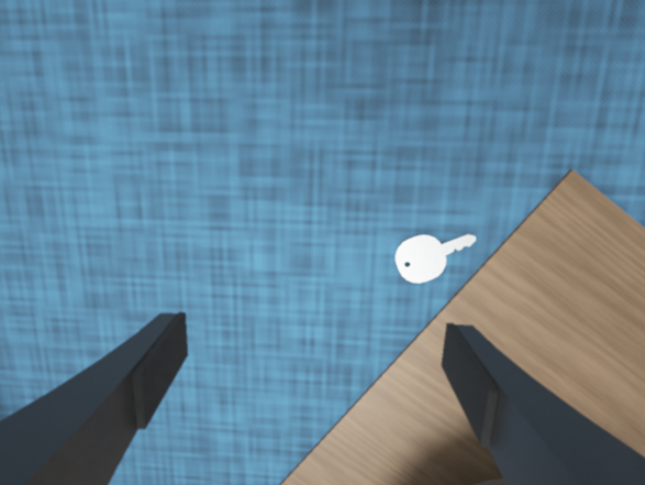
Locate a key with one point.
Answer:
[426,255]

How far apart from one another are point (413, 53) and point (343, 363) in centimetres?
17.9

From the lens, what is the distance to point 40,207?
23.3 centimetres

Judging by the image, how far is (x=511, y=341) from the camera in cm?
24.2

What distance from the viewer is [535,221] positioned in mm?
224

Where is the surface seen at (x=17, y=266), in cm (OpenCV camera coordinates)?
(-18.9, 1.5, 24.3)

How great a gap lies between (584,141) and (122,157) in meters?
0.25

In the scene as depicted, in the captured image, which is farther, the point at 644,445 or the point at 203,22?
the point at 644,445

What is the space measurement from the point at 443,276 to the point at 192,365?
16.3cm

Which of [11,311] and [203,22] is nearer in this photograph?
[203,22]

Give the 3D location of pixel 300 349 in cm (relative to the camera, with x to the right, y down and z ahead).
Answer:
(-1.4, 6.5, 25.1)

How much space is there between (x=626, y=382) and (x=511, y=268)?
99mm

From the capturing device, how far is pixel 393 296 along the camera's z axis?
24.0 centimetres

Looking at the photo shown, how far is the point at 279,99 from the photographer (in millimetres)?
214

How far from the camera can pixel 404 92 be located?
21.2 centimetres

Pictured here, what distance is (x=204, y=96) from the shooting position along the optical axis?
8.46 inches

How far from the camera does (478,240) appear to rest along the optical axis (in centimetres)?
23.0
